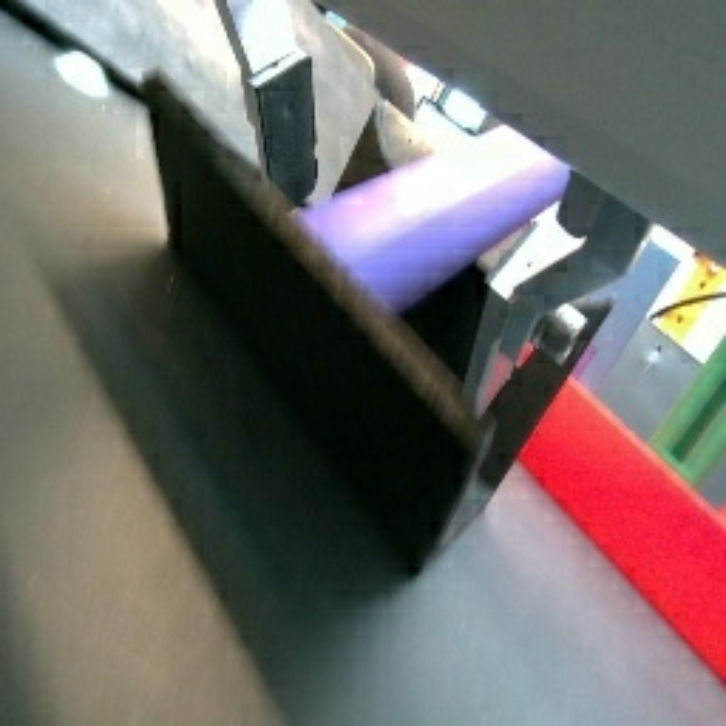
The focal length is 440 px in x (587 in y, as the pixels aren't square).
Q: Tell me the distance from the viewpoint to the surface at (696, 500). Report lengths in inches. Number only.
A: 9.3
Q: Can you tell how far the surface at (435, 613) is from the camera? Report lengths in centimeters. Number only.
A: 10.2
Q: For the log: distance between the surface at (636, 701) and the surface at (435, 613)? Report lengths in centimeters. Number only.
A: 9.0
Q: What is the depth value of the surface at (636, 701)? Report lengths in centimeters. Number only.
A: 14.1
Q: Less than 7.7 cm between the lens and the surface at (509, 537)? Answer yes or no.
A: no
